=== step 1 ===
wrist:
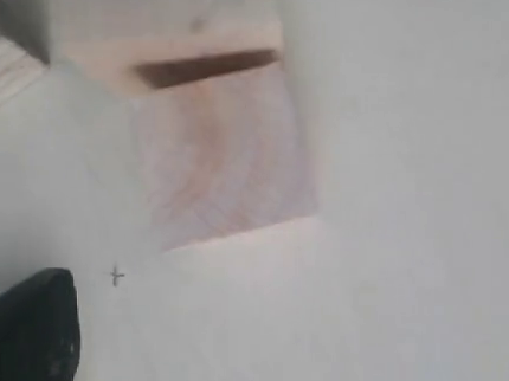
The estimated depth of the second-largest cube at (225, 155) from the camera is 0.22 metres.
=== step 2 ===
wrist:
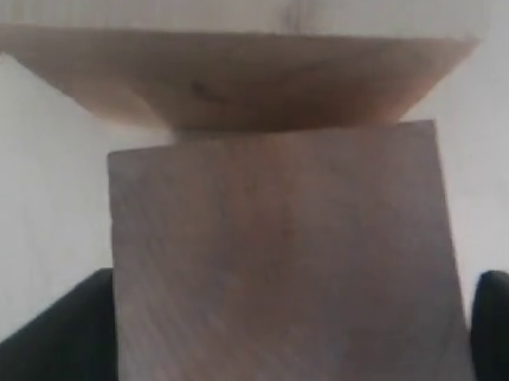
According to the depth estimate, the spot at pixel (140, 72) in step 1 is 0.24 metres from the camera.
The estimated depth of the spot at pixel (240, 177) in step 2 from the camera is 0.10 metres.
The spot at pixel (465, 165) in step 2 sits 0.16 metres from the camera.
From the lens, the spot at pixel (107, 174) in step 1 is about 0.28 metres away.
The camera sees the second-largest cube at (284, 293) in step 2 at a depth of 0.10 metres.
